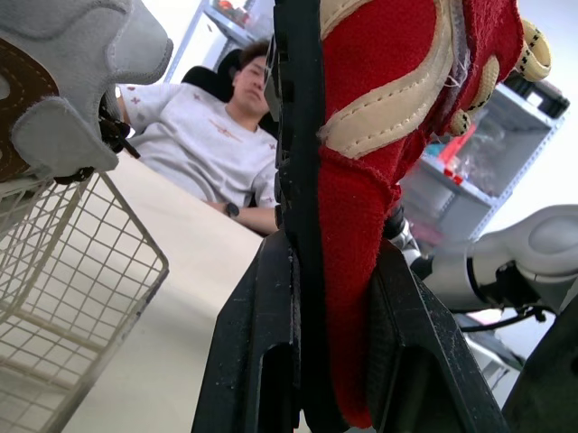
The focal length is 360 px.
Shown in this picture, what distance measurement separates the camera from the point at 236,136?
1.149 m

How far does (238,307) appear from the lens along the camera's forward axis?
0.065 m

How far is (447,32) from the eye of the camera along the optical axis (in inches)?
2.79

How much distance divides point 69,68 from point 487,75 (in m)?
0.127

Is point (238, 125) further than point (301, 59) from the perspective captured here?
Yes

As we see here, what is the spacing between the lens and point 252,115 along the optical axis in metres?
1.185

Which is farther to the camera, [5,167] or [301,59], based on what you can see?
[5,167]

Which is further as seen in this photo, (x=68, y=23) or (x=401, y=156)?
(x=68, y=23)

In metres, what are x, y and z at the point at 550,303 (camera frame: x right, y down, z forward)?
(0.192, 0.065, 0.261)

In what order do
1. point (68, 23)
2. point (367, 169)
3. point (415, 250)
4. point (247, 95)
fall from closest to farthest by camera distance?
point (367, 169) → point (68, 23) → point (415, 250) → point (247, 95)

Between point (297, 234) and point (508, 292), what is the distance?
285mm

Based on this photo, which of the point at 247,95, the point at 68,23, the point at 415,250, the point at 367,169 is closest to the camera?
the point at 367,169

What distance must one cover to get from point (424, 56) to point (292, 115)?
0.092ft

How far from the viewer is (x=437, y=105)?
80mm

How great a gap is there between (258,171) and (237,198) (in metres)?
0.119

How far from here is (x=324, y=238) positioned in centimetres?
6.9

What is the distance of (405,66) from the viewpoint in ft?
0.224

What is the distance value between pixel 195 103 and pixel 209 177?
28.1cm

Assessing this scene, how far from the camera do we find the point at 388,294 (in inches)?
2.55

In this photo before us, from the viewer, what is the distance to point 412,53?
0.068m

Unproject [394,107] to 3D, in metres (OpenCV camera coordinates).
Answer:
(0.020, -0.021, 0.068)

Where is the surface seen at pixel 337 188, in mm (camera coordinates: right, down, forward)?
(9, -5, 67)

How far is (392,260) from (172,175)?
3.323 ft
